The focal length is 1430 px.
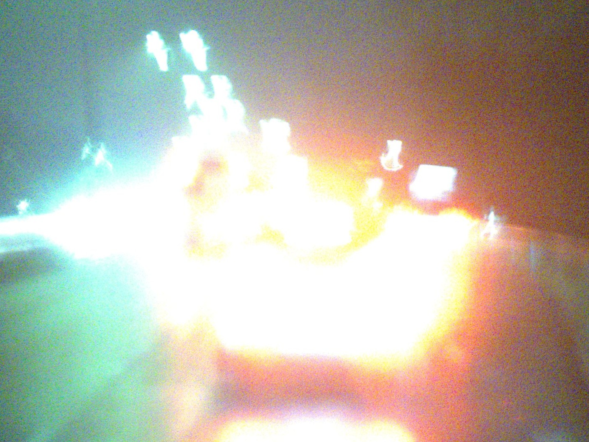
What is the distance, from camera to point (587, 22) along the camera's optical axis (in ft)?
96.3

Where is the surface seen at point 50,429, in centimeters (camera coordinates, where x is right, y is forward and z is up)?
(-168, 992, -143)

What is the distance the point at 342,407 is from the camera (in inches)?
432

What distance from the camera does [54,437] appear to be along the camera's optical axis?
9569 millimetres

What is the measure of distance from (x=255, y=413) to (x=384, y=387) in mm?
1170

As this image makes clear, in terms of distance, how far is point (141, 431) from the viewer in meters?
9.79

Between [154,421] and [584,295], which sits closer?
[154,421]

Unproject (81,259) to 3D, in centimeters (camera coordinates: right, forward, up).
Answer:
(-555, 3742, -100)

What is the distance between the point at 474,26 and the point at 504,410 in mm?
43884

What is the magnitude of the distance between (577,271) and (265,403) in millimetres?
19935

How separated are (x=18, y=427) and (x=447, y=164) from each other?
64.8m

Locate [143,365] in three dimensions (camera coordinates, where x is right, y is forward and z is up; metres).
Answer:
(-1.46, 13.80, -1.38)

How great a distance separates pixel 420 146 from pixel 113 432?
64831mm

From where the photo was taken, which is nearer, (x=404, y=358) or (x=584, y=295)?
(x=404, y=358)

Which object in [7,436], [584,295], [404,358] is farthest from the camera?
[584,295]

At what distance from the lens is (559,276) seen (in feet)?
99.7

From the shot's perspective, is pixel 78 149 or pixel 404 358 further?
pixel 78 149

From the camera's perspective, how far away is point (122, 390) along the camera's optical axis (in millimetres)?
12060

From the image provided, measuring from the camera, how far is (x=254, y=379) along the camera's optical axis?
37.6ft

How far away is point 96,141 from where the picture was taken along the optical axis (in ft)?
153

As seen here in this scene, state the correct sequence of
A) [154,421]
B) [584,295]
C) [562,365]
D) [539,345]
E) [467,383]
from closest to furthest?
[154,421]
[467,383]
[562,365]
[539,345]
[584,295]

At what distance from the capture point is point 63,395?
11.6 m

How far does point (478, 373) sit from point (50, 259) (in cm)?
2250
